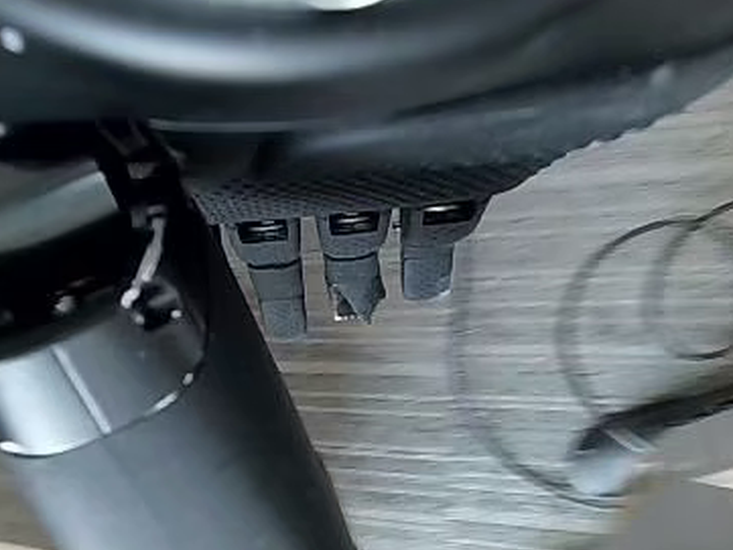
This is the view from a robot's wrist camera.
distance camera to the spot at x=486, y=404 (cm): 64
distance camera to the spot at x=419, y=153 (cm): 7
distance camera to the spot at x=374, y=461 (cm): 66
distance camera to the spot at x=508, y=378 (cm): 64
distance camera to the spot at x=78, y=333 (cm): 6
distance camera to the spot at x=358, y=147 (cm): 7
